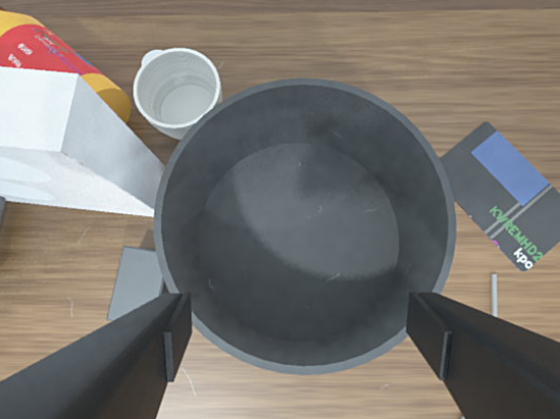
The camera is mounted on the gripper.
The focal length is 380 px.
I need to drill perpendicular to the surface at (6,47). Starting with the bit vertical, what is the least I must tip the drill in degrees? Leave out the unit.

9

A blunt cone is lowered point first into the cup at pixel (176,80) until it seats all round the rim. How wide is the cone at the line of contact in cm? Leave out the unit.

4.7

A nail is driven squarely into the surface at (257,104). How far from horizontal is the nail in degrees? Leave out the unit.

0

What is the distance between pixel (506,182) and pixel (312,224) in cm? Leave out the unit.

12.7

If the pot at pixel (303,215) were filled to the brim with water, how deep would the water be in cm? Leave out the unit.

6.8

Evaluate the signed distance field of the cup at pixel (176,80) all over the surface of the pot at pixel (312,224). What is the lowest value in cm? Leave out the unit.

1.7

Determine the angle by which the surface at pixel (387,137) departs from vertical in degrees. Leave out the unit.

1

